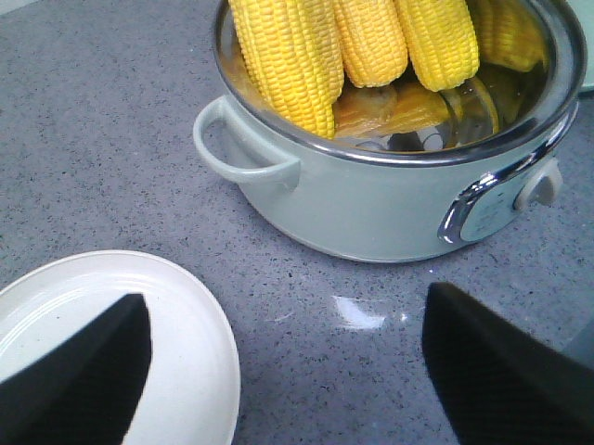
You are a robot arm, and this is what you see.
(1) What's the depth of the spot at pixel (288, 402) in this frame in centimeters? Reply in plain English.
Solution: Roughly 30.2 centimeters from the viewpoint.
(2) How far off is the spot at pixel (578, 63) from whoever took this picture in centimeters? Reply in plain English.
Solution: 28.3 centimeters, roughly.
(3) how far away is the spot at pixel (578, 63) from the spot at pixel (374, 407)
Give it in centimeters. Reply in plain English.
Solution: 25.0 centimeters or so.
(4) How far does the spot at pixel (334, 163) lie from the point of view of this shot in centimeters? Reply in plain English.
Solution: 25.2 centimeters, roughly.
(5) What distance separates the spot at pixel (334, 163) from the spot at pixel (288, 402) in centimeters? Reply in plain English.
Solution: About 16.2 centimeters, straight-line.
